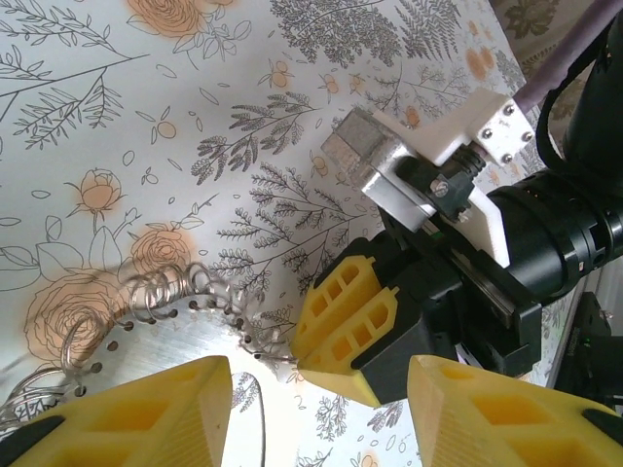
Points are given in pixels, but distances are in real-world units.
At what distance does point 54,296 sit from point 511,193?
0.21 metres

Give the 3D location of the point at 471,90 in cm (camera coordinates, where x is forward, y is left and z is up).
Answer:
(42.1, -17.5, 16.0)

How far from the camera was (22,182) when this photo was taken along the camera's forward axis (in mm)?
152

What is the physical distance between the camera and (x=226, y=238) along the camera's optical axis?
0.20 m

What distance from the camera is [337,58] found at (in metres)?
0.29

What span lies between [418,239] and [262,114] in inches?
4.89

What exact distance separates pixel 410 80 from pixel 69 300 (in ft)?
1.04

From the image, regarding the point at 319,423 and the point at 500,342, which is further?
the point at 319,423

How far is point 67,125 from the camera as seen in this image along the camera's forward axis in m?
0.17

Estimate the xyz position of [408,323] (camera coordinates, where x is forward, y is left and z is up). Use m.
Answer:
(0.155, -0.038, -0.037)

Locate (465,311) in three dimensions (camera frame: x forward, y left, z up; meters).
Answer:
(0.168, -0.067, -0.034)

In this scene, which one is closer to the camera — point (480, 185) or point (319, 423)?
point (319, 423)

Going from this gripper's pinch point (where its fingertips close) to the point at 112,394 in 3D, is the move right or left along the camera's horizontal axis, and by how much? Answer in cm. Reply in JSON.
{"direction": "left", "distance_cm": 4.0}

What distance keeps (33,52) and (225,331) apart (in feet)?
0.50

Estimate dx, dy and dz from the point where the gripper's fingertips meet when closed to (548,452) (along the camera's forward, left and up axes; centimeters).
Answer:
(-3.5, -3.5, 0.0)

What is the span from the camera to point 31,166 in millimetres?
155

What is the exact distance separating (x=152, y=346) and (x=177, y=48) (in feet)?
0.52

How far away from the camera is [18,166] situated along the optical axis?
0.15 metres

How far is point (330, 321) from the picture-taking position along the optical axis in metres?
0.19

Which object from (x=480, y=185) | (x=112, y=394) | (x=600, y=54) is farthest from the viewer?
(x=480, y=185)

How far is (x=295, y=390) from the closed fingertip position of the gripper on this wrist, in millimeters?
124

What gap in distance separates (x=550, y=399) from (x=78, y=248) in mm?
170

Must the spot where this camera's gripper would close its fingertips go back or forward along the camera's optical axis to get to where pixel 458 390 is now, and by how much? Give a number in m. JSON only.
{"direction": "back", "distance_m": 0.022}

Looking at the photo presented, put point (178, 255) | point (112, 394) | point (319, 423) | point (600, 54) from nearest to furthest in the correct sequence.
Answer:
point (112, 394) < point (600, 54) < point (178, 255) < point (319, 423)

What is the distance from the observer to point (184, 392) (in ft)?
0.23

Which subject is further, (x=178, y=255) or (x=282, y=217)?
(x=282, y=217)

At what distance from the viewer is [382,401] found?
17.7 cm
